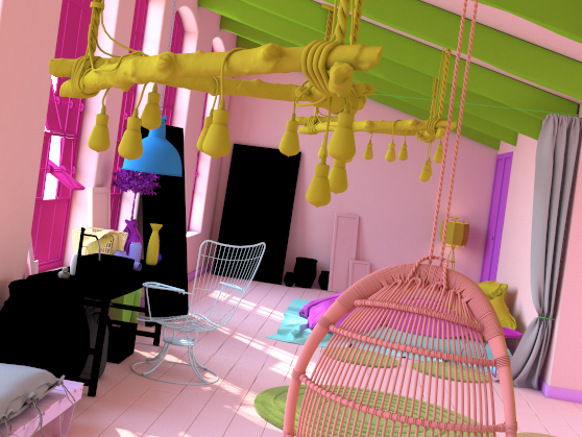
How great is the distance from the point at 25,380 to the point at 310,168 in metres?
10.6

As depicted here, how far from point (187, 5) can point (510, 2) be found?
250 inches

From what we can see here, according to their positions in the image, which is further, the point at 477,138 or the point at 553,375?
the point at 477,138

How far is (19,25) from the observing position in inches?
241

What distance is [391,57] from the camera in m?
9.67

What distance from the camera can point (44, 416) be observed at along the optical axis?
535cm

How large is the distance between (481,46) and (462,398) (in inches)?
201

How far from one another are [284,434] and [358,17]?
2.11 meters

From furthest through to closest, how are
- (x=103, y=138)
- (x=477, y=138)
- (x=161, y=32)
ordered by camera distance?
1. (x=477, y=138)
2. (x=161, y=32)
3. (x=103, y=138)

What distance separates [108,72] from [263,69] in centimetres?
90

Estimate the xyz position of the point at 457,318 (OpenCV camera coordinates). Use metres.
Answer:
(0.55, 0.33, 3.11)

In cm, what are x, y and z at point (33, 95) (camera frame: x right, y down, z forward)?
(-187, -89, 659)

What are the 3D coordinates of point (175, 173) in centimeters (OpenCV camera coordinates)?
(-98, -38, 782)

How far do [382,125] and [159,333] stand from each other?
2.94 meters

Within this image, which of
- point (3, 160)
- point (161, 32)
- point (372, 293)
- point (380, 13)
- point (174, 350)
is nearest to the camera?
point (372, 293)

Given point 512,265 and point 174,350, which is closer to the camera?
point 174,350

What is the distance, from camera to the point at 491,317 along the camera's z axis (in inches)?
122

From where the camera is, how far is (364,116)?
15.4m

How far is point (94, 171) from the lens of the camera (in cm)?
845

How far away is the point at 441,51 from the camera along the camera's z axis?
9.63 m

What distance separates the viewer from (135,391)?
724 cm

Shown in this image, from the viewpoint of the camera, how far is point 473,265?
15.3 meters

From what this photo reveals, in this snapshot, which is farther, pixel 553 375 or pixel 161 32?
pixel 161 32
